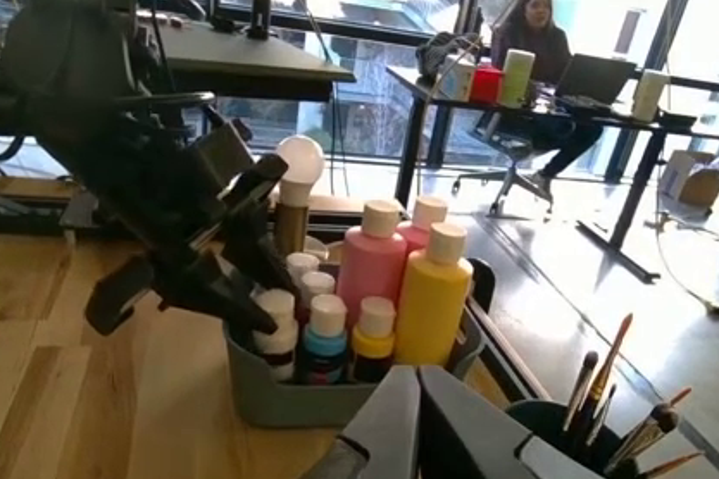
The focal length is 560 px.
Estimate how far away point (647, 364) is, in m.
2.253
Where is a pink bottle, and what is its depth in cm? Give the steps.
Pixel: (373, 248)
Edges: (342, 260), (402, 268)
Apparent size = sqrt((402 - 342)^2 + (268 - 260)^2) = 61 px
Real size: about 4.7 cm
Depth = focal length * real size / apparent size = 560 * 4.7 / 61 = 43.1 cm
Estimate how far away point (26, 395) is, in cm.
42.5
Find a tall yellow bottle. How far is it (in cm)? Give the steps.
Pixel: (438, 271)
Edges: (403, 288), (464, 301)
Apparent size = sqrt((464 - 403)^2 + (301 - 288)^2) = 62 px
Real size: about 4.6 cm
Depth = focal length * real size / apparent size = 560 * 4.6 / 62 = 41.5 cm
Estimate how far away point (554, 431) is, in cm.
34.2
